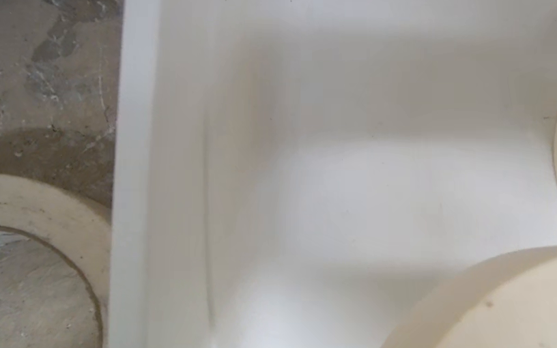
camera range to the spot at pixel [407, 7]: 243 millimeters.
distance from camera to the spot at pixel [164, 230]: 146 millimeters.
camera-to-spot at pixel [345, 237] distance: 220 millimeters.
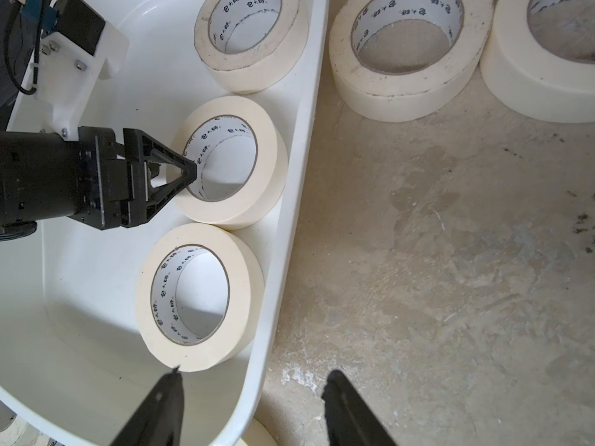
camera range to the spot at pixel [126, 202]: 201 millimeters.
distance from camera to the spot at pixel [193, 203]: 261 millimeters.
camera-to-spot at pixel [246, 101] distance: 270 millimeters.
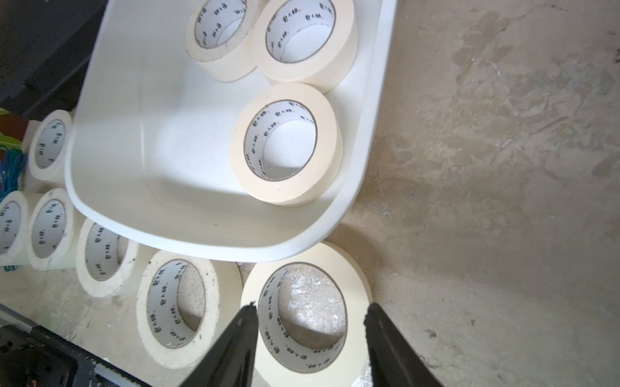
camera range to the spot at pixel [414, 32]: 232 millimeters.
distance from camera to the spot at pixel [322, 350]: 205 millimeters.
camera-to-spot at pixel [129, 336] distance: 283 millimeters.
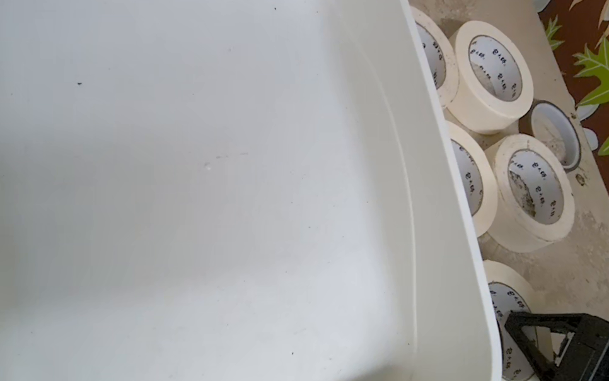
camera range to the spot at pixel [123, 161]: 316 millimeters.
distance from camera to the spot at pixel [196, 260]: 307 millimeters.
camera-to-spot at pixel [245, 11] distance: 418 millimeters.
